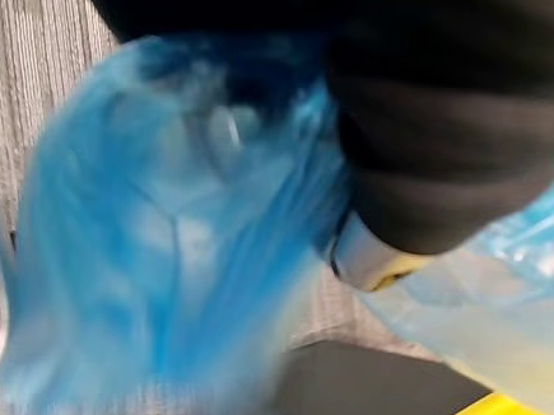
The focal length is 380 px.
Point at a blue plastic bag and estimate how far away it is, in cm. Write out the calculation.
Location: (184, 197)
Edge pixels: (18, 225), (334, 225)
Size in the image = 334 - 18 = 316 px
Real size ≈ 7.2 cm
Distance from the camera = focal length × real size / size in the image = 380 × 7.2 / 316 = 8.7 cm
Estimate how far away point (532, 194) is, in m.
0.06
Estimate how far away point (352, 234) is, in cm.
8.8
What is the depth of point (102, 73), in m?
0.07
